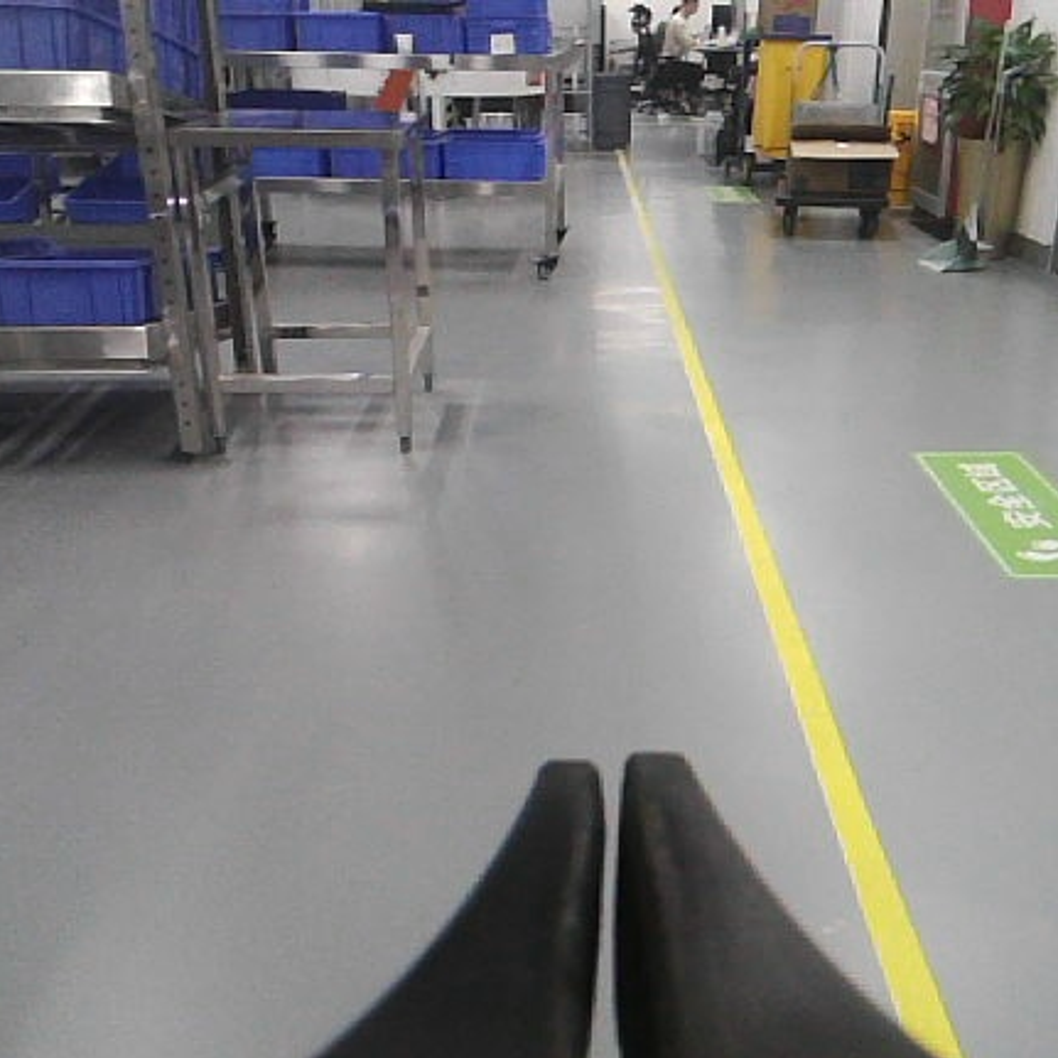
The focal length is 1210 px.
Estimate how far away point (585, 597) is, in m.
2.301
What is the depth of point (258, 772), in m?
1.761
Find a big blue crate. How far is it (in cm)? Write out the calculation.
Pixel: (69, 288)
Opposite edges: (66, 251), (66, 325)
Apparent span = 325 − 251 = 74 px
Physical span ≈ 16.5 cm
Depth = focal length × physical span ÷ apparent span = 1210 × 16.5 ÷ 74 = 269.8 cm
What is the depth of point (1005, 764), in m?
1.793
